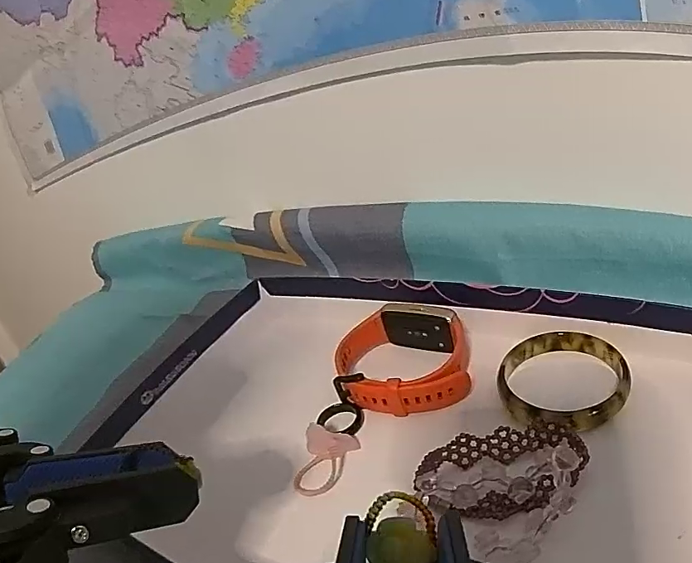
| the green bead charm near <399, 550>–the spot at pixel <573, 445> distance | 96mm |
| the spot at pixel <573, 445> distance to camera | 168mm |
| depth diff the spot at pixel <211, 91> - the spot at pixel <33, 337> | -659mm |
